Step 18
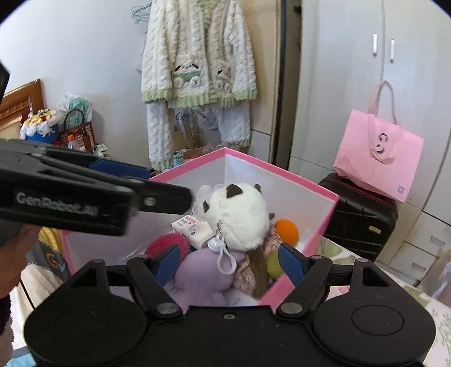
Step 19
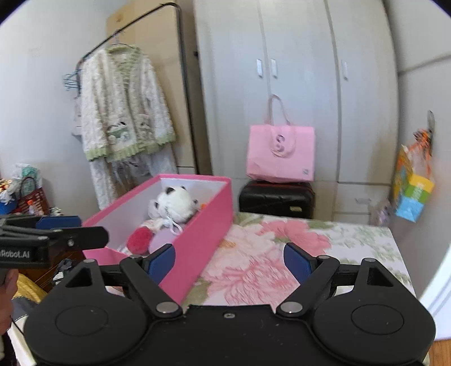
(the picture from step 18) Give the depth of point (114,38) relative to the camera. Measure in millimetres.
About 873 millimetres.

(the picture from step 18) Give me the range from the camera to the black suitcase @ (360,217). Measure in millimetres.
About 643 millimetres.

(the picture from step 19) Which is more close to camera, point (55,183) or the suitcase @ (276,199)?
The suitcase @ (276,199).

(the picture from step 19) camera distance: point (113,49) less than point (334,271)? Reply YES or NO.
NO.

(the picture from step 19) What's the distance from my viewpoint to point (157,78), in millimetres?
About 1128 millimetres.

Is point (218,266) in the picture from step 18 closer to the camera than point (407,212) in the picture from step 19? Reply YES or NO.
YES.

